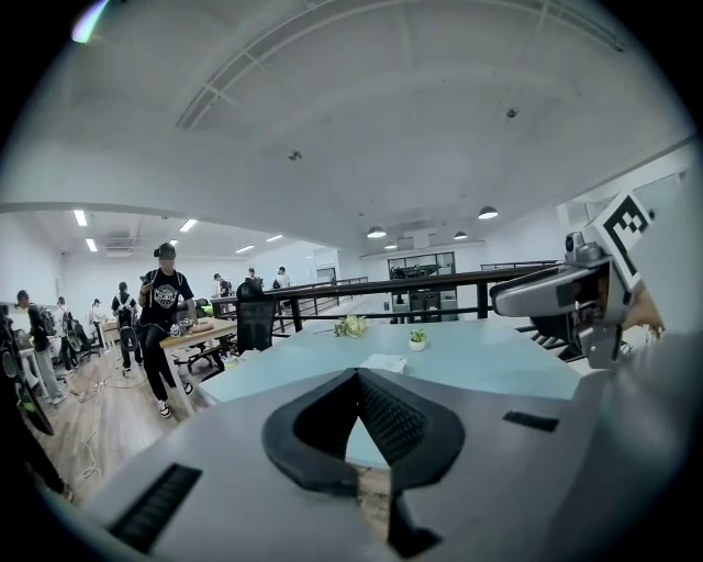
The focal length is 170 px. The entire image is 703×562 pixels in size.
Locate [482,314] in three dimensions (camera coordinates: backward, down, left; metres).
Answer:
(-0.879, 0.183, -0.806)

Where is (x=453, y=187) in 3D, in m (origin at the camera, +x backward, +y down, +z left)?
(-3.870, -2.771, -2.795)

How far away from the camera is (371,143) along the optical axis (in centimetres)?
256.2

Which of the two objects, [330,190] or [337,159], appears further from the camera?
[330,190]

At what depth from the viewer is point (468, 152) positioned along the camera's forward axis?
8.355 ft

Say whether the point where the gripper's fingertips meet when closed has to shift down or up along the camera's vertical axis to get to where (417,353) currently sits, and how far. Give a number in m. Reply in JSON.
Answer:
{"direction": "down", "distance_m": 0.206}

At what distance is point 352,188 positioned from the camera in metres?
3.957

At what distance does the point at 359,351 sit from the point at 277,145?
348.3 cm

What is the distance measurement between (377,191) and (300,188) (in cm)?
206.8

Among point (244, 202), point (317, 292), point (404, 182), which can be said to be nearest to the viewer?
point (317, 292)

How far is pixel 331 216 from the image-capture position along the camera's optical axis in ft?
15.364

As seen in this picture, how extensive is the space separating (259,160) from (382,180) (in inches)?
110.98

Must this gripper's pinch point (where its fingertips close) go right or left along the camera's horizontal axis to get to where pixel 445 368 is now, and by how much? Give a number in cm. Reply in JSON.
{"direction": "right", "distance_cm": 27.7}

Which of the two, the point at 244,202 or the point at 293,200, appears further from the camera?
the point at 293,200

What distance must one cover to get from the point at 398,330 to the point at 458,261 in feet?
23.626

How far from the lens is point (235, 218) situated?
2.221 m

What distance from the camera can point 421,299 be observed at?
7.807 m

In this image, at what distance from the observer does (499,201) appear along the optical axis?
4.049 metres

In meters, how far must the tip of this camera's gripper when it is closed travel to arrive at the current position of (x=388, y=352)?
0.566

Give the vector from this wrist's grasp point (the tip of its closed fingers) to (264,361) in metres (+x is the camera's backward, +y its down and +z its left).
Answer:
(-0.516, 0.276, 0.392)

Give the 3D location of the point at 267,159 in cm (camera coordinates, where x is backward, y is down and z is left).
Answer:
(-240.8, -230.3, 157.7)

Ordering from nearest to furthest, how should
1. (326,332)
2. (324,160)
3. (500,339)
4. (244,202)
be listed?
(500,339) → (326,332) → (244,202) → (324,160)

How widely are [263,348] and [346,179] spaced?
3.931 meters

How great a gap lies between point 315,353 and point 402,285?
25.59 inches

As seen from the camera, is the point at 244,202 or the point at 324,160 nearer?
the point at 244,202

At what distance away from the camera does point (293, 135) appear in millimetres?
2154

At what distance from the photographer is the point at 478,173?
10.353 ft
